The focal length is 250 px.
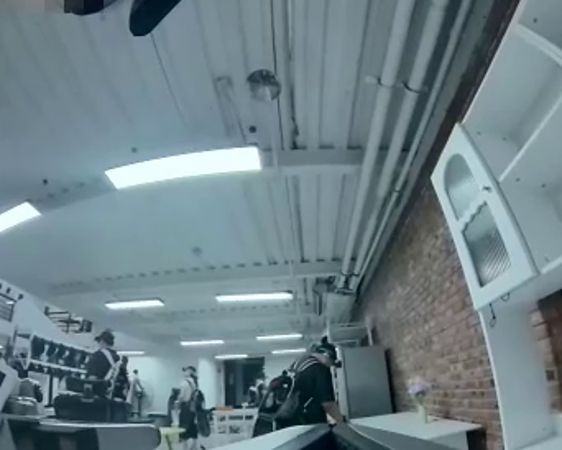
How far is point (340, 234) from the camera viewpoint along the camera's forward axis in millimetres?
3225

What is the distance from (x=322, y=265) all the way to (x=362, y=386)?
6.252ft

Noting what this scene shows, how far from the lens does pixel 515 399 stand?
0.43 m

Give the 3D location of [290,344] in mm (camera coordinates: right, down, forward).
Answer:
(105, 2172, 4261)

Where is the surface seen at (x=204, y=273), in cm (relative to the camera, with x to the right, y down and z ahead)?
(-118.1, 69.9, 382.0)

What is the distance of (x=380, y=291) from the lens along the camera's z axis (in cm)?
282.0

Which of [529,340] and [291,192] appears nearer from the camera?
[529,340]

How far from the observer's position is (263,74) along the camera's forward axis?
4.608ft

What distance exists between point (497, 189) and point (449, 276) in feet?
3.08

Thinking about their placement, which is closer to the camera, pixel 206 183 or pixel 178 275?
pixel 206 183

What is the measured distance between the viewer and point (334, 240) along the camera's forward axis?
131.36 inches

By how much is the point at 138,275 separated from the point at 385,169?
389.1cm

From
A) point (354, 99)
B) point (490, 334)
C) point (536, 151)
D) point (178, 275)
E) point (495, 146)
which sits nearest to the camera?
point (536, 151)

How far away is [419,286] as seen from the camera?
174.4cm

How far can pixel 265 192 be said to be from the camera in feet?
8.72

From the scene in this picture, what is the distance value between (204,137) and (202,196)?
718 millimetres

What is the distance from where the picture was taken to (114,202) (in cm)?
266.6

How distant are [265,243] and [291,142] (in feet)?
5.13

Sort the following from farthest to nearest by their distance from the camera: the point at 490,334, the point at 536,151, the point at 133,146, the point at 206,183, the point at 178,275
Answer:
the point at 178,275, the point at 206,183, the point at 133,146, the point at 490,334, the point at 536,151

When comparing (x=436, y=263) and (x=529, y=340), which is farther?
(x=436, y=263)

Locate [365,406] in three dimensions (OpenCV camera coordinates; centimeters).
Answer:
(82.9, 187.1, 202.0)

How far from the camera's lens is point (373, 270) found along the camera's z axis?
123.95 inches

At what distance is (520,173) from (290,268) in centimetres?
328.6
